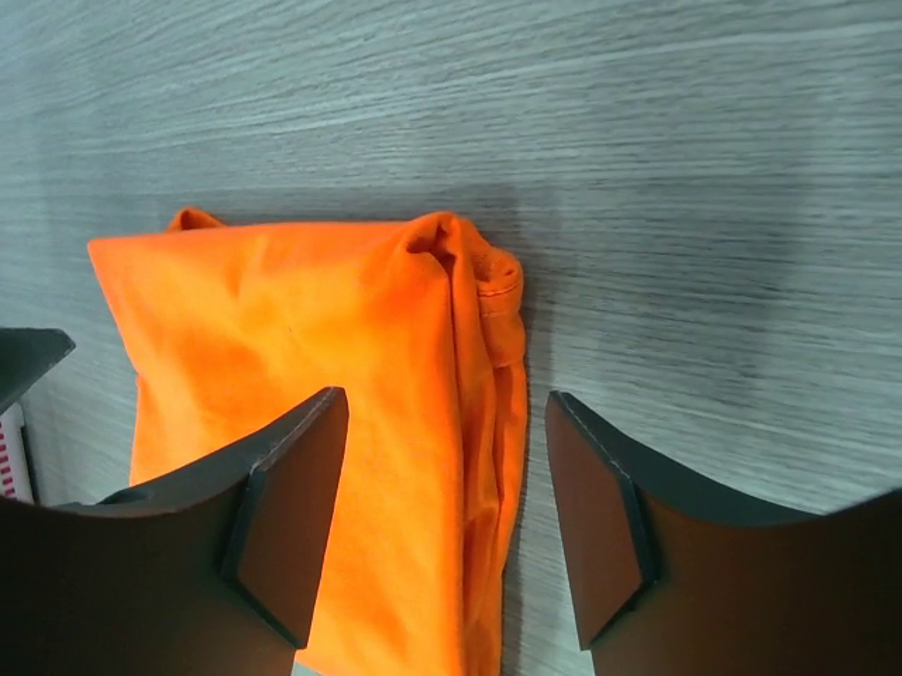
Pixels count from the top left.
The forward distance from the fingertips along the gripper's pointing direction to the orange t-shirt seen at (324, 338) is 1.5 in.
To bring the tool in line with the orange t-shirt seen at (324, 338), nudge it left.
